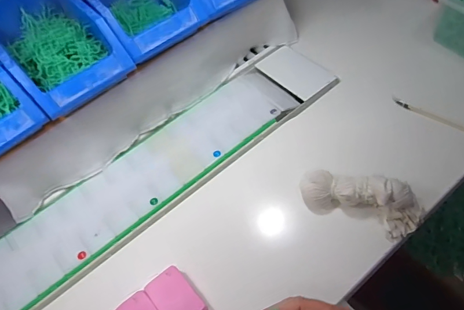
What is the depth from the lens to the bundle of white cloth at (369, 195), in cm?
48.6
